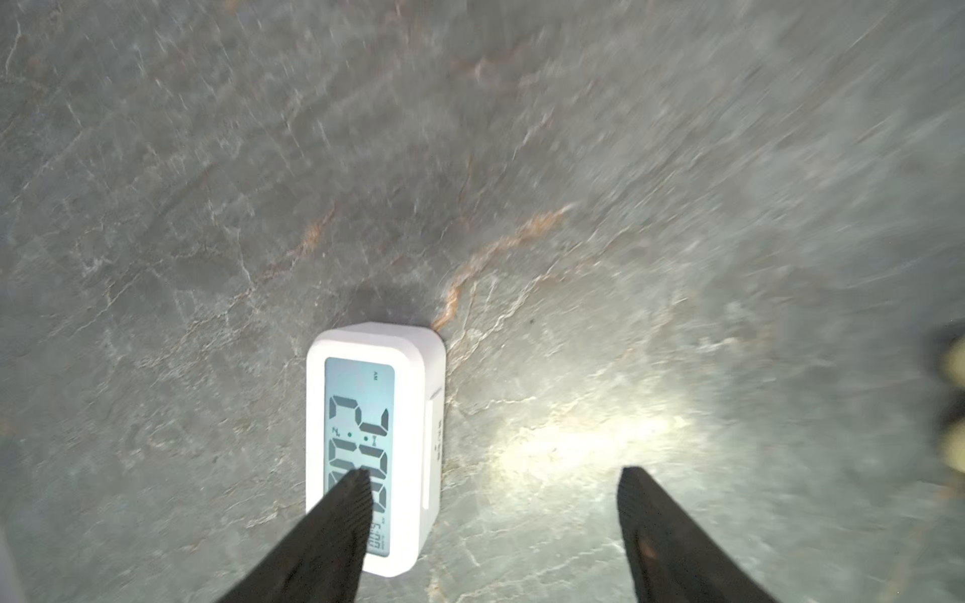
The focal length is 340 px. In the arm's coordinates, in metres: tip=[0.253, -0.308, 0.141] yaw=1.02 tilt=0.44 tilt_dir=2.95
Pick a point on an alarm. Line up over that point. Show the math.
Alarm: at (377, 365)
Spot straight below the gripper: (517, 365)
Error right in the picture ≈ -0.064 m
Error up in the picture ≈ 0.016 m
Picture right, in the arm's axes = (cos(yaw), sin(yaw)) = (cos(1.02), sin(1.02)) = (0.523, 0.852)
Picture up, in the arm's axes = (-sin(yaw), cos(yaw)) = (-0.852, 0.523)
Move = error right × picture right + error up × picture up = -0.064 × (0.523, 0.852) + 0.016 × (-0.852, 0.523) = (-0.047, -0.046) m
Target = tip + move = (0.253, -0.308) + (-0.047, -0.046) = (0.206, -0.354) m
Length of the move = √((-0.047)² + (-0.046)²) = 0.066 m
Lined up already (within 0.02 m)? 0.066 ≥ 0.02, so no
